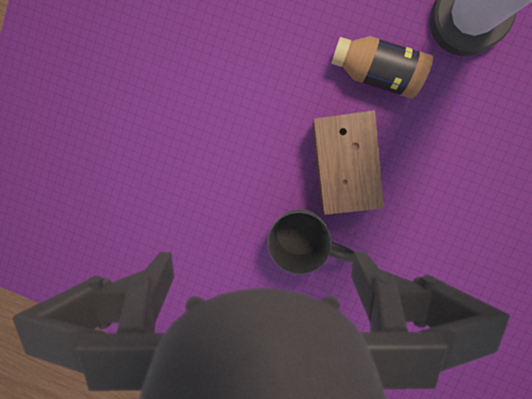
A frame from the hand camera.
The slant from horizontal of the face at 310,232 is 0°.
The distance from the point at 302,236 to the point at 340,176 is 10.7 cm.
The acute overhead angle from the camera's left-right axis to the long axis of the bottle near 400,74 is 19°.
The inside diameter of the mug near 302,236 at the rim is 7.1 cm.
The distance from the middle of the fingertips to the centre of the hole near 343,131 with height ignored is 10.0 cm.
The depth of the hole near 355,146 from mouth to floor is 0.4 cm.
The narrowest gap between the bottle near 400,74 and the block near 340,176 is 3.3 cm.
